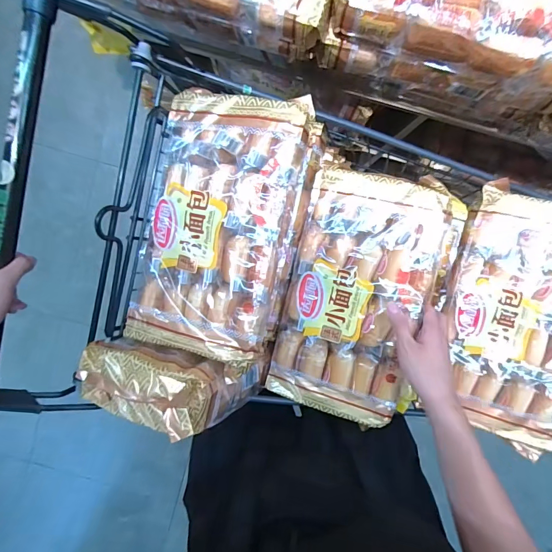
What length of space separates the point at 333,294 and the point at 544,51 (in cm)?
36.6

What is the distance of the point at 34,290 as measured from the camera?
124.1cm

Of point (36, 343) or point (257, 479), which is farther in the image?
point (36, 343)

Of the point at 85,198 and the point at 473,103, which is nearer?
the point at 473,103

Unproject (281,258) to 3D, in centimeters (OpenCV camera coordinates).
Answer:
(0.8, -2.4, 51.1)

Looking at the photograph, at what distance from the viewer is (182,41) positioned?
56.6cm

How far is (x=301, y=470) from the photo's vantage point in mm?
445

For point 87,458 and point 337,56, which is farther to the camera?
point 87,458

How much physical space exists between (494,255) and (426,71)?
0.908 ft

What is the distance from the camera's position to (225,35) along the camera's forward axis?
50.6 centimetres

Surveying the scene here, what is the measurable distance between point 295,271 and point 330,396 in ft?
0.622

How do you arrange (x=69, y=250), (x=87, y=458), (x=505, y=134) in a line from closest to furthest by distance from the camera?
(x=505, y=134) → (x=69, y=250) → (x=87, y=458)

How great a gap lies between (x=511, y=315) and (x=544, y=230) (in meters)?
0.130

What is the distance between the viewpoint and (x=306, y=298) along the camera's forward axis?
1.763 feet

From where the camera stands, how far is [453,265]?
55.1 cm

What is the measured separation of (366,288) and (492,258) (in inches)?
7.93

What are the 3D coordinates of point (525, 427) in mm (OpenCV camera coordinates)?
(359, 218, 526)

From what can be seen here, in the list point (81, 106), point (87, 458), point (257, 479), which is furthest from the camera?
point (87, 458)

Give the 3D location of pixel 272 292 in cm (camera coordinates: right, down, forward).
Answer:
(-0.4, 2.3, 49.9)

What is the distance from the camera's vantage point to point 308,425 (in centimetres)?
59.4

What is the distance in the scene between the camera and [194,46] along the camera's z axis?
1.894 feet

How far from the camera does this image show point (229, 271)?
1.572ft

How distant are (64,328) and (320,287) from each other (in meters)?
1.219
